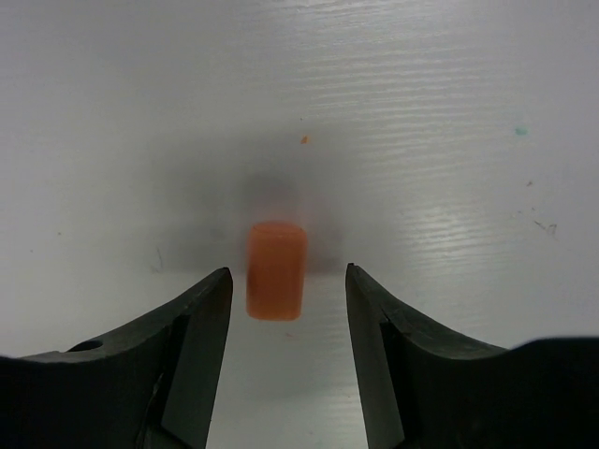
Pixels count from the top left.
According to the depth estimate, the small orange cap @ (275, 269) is 5.8 inches from the camera.
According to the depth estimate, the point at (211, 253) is 6.5 inches from the camera.
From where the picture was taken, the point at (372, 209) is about 6.1 inches away.
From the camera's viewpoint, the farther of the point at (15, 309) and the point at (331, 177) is the point at (15, 309).
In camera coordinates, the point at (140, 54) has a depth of 5.3 inches.
